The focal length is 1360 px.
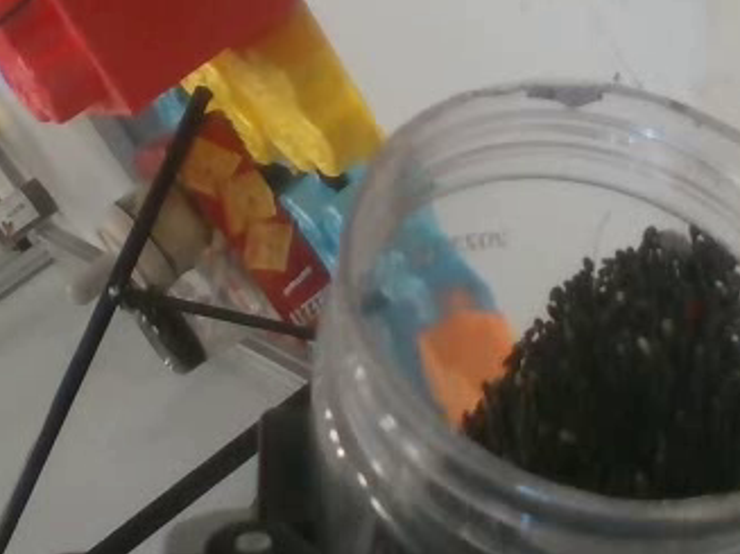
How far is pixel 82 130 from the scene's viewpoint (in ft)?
4.886

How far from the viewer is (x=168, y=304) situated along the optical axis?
45.92 inches

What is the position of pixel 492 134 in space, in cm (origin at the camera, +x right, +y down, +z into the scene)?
(1.6, -1.8, 17.7)

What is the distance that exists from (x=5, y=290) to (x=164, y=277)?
6.156 ft

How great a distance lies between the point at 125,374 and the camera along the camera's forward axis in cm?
216.2

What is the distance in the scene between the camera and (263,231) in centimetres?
118.9

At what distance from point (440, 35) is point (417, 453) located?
0.451m

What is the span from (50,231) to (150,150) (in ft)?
3.679

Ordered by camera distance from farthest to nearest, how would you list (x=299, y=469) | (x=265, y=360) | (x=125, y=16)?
(x=265, y=360) > (x=125, y=16) > (x=299, y=469)

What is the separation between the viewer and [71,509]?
75.87 inches

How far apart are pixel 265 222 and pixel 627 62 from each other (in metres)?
0.737

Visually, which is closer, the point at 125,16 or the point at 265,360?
the point at 125,16

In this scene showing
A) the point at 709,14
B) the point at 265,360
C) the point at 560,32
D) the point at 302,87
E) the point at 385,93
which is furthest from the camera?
the point at 265,360

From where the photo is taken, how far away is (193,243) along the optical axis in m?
1.196

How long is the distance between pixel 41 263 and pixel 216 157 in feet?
6.223

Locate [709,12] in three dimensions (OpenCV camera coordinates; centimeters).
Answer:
(10.2, -8.0, 42.2)

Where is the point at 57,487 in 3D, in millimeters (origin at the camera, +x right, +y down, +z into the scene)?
(-457, 309, 1995)

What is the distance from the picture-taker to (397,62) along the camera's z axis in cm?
63.3

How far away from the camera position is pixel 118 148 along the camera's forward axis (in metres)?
1.439

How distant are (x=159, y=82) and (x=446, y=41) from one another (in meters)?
0.380

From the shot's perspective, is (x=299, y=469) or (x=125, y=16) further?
(x=125, y=16)

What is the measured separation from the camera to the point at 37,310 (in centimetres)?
283.7
